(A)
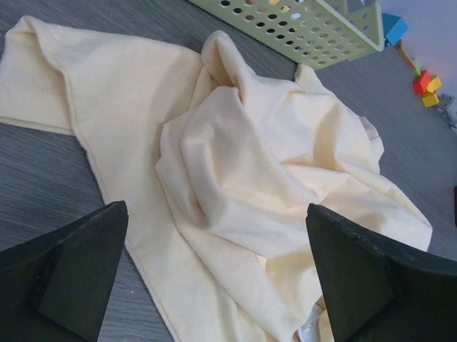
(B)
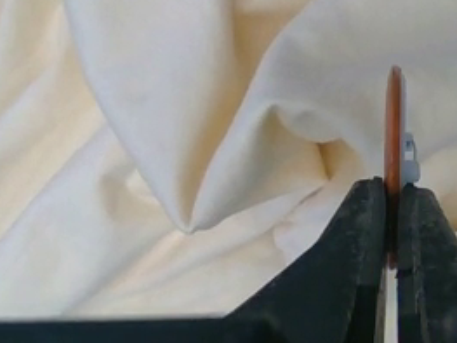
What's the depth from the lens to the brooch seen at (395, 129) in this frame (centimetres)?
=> 14.3
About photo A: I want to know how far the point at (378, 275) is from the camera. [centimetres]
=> 8.3
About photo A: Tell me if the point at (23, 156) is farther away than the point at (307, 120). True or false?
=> False.
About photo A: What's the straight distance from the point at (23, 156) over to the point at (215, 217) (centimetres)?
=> 11.9
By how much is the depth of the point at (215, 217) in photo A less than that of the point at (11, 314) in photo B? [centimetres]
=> 14.4
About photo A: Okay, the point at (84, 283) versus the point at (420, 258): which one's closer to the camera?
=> point at (420, 258)
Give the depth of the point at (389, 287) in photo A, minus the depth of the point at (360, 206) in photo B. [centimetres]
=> -4.9
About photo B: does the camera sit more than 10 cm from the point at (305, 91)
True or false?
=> True.
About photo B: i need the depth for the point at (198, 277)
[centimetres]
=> 33.9
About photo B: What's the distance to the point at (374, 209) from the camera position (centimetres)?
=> 12.5
